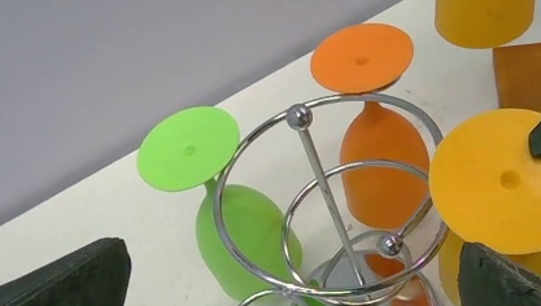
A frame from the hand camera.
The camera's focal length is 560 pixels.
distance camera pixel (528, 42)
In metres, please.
0.688 metres
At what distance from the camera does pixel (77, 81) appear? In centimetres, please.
68.2 centimetres
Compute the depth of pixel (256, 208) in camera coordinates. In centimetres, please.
44.1 centimetres
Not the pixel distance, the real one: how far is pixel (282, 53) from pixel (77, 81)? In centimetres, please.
27.6 centimetres
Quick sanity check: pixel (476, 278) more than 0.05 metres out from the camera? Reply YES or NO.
YES
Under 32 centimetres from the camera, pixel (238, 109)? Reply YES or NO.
NO
